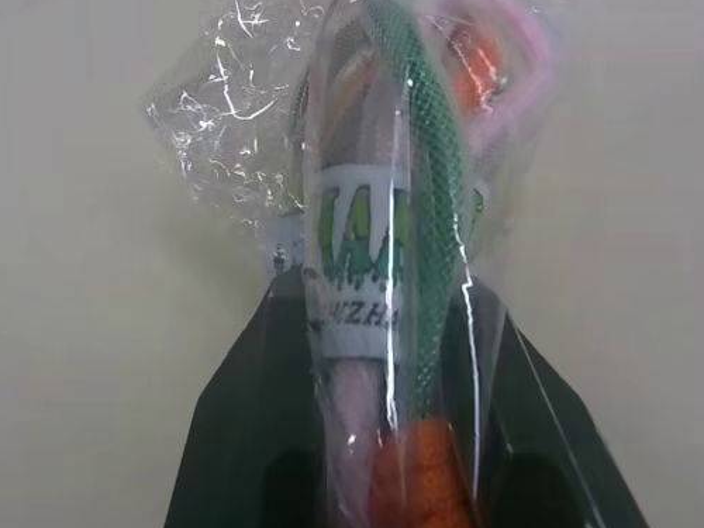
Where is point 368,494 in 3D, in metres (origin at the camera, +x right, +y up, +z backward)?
(0.002, -0.026, -0.063)

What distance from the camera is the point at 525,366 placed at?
0.215 ft

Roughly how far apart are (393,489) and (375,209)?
3.2 cm

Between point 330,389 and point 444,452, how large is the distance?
1.4 centimetres

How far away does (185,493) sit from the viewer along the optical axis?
5.7 cm

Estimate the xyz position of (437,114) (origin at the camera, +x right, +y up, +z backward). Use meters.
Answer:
(0.010, 0.018, -0.067)

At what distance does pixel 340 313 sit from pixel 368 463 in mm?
17

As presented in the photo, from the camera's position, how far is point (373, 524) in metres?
0.062

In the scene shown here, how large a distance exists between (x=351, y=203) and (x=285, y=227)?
0.079 feet

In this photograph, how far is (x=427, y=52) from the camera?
0.070 metres

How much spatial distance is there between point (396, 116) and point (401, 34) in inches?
0.49

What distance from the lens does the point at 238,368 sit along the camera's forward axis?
64 millimetres

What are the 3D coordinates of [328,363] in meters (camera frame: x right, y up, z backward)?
(-0.003, -0.011, -0.064)

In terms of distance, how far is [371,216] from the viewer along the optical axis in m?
0.066

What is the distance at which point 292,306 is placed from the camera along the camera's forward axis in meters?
0.069

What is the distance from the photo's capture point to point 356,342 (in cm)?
6.4

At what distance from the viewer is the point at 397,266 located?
2.55 inches
